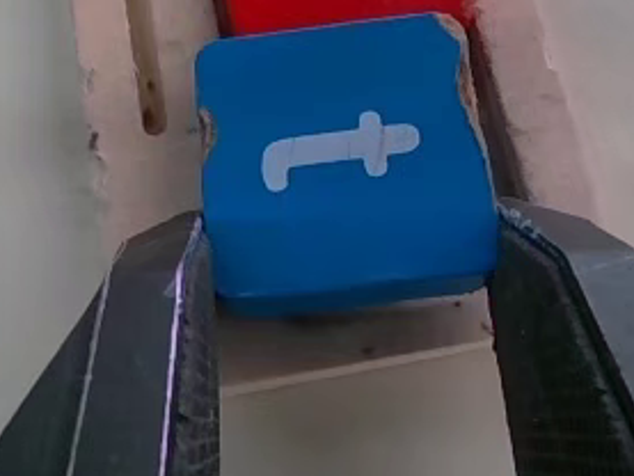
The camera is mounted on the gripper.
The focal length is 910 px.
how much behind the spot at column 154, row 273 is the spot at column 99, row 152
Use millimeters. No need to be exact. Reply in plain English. Around 27 mm, I think.
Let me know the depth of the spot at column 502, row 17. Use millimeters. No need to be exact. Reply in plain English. 117 mm, roughly.
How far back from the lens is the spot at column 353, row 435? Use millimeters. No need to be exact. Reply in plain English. Depth: 97 mm.
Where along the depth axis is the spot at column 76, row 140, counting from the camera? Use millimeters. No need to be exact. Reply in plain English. 111 mm from the camera.
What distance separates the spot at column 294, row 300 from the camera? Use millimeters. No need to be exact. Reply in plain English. It's 92 mm away.
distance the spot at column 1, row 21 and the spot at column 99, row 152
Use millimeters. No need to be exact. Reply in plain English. Just about 25 mm.
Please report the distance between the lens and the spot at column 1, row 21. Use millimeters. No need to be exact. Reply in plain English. 116 mm, roughly.
